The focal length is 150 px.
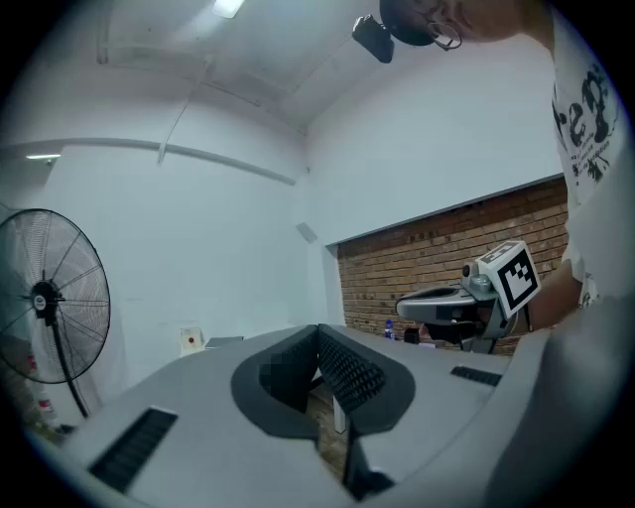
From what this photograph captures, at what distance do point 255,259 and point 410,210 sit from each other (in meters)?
1.329

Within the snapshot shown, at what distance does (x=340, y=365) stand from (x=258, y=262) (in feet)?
4.254

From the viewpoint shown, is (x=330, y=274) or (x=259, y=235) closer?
(x=259, y=235)

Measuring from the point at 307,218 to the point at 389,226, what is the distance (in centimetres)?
81.8

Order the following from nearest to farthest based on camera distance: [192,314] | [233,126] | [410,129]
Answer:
[192,314] → [410,129] → [233,126]

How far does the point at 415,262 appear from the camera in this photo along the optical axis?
1114 mm

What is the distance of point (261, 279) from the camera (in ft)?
4.083

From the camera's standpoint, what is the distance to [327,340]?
9.2 centimetres

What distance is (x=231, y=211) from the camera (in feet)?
3.853

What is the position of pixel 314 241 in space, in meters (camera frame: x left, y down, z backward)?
(0.045, -0.128, -1.635)

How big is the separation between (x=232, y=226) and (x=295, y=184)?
93.1 centimetres

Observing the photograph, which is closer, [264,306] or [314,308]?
[264,306]

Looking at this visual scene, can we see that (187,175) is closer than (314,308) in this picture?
Yes

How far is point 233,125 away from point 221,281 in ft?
5.394

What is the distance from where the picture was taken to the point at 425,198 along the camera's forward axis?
3.114ft

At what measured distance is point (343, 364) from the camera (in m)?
0.074

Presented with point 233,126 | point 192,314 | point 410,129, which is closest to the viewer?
point 192,314

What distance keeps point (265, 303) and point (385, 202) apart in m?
1.330

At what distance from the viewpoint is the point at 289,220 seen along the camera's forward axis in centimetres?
157.6

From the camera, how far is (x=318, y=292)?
1.531 m

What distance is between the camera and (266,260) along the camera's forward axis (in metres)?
1.313

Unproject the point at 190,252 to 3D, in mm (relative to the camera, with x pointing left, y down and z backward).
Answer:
(938, -5, -903)

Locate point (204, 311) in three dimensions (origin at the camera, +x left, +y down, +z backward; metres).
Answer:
(0.816, 0.418, -0.892)
